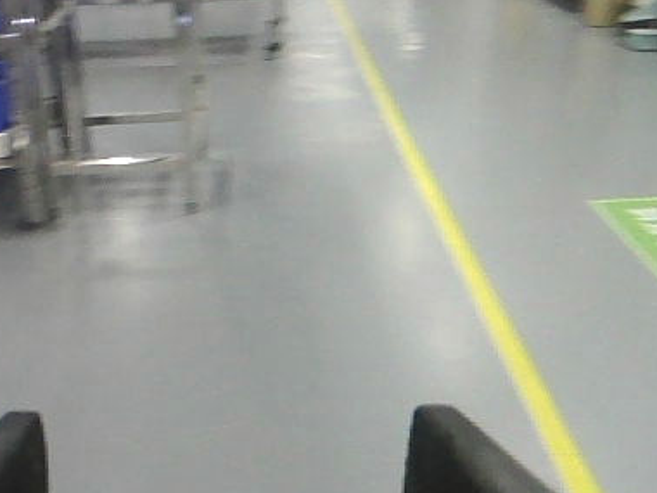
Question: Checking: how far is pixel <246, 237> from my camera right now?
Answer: 262.7 cm

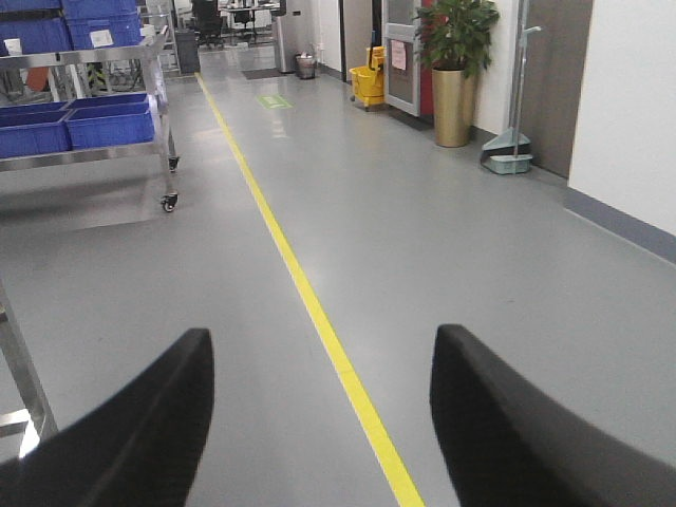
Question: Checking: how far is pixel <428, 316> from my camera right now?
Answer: 187.0 cm

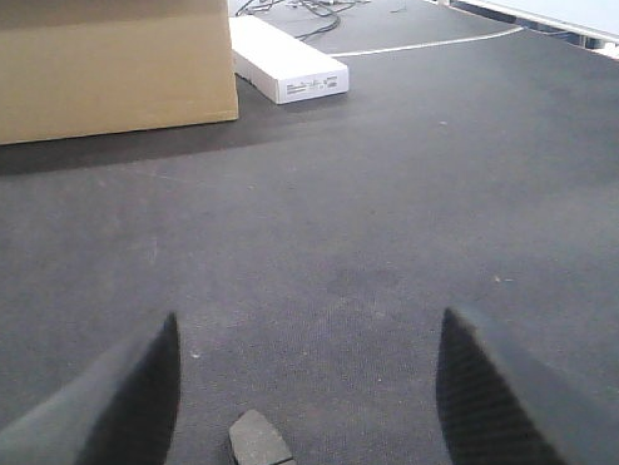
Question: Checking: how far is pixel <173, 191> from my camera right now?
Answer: 76.4 cm

